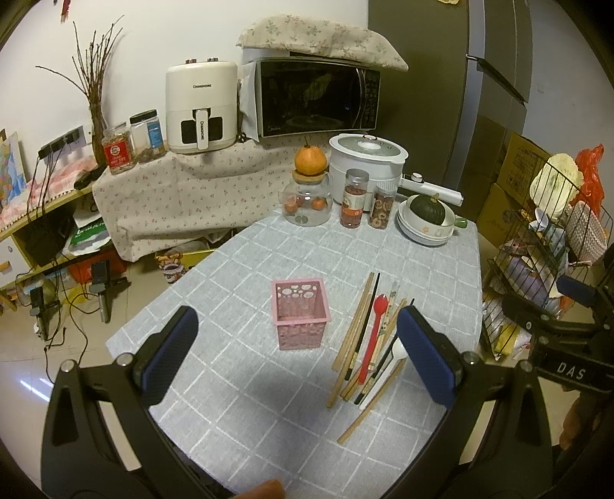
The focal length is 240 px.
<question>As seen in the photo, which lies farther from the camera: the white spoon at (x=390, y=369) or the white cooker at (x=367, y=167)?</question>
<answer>The farther one is the white cooker.</answer>
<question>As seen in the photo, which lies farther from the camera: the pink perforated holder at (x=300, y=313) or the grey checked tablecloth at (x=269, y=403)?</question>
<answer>The farther one is the pink perforated holder.</answer>
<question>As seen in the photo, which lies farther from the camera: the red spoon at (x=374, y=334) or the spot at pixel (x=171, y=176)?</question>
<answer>The farther one is the spot at pixel (x=171, y=176).</answer>
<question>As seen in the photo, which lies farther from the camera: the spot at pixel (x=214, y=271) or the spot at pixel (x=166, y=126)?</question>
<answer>The farther one is the spot at pixel (x=166, y=126).</answer>
